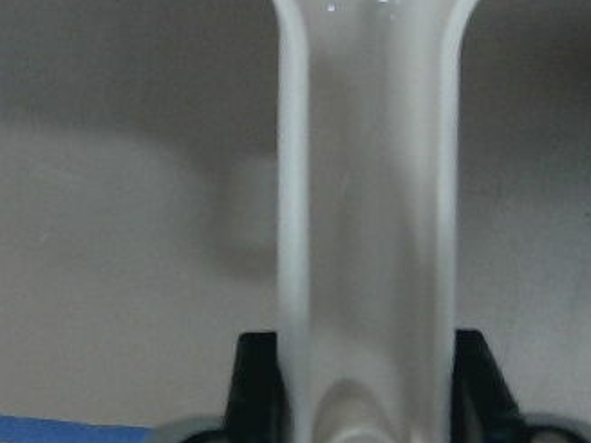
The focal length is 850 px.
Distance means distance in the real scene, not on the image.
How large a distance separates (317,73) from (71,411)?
149 mm

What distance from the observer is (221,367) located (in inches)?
9.94

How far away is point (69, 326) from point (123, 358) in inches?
0.72

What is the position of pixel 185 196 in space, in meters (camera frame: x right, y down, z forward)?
(-0.030, -0.007, 0.232)

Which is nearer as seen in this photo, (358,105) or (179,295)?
(358,105)

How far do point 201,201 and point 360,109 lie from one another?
0.087m

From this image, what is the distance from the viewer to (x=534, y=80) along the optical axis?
0.732 feet

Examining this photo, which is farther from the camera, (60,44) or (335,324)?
(60,44)

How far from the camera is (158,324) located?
24.6 cm

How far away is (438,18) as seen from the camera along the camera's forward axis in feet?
0.487

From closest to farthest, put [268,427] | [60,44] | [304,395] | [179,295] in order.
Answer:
[268,427] < [304,395] < [60,44] < [179,295]

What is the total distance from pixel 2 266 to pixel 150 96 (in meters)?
0.065

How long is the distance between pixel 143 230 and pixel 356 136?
9.7cm

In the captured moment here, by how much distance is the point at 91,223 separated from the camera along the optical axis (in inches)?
9.21

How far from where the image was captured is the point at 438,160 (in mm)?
148

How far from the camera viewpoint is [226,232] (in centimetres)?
23.6

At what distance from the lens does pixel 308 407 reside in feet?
0.479

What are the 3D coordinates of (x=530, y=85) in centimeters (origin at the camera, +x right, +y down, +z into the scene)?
(6.3, -3.6, 22.4)

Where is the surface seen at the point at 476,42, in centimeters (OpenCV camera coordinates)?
(4.7, -4.7, 21.9)

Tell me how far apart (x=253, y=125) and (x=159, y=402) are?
0.090 meters

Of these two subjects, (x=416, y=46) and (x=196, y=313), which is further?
(x=196, y=313)

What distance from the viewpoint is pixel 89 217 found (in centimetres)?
23.3

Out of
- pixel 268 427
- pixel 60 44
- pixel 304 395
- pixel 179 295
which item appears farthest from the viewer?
pixel 179 295
